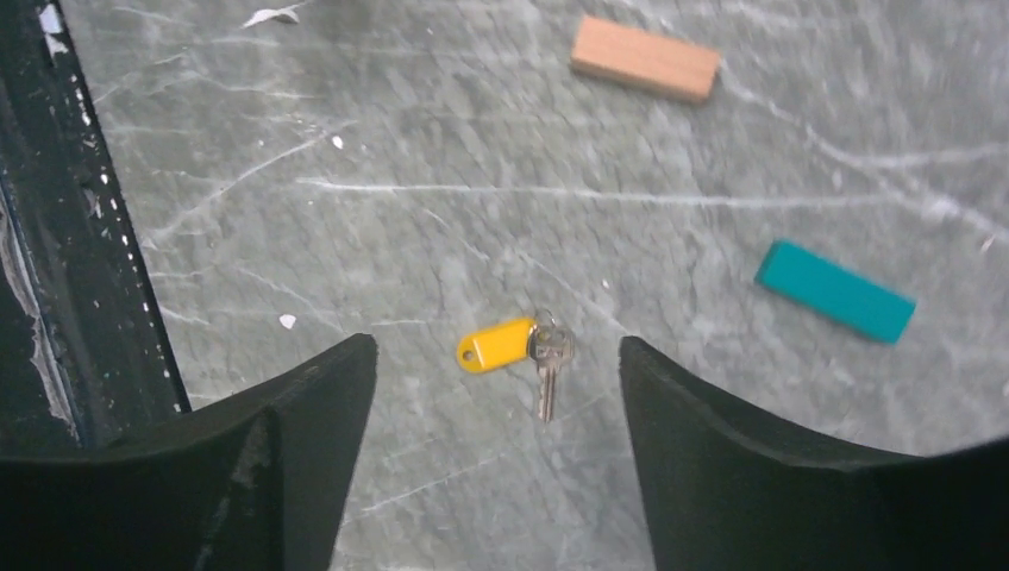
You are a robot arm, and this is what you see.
Asked which side of the teal block at pixel (835, 292) the yellow-tagged key at pixel (519, 350) is on, which answer would be the truth, left or right? Answer: Left
Turning the picture 90 degrees anticlockwise into portrait, which half would hold the teal block at pixel (835, 292), the bottom or top? Answer: Top
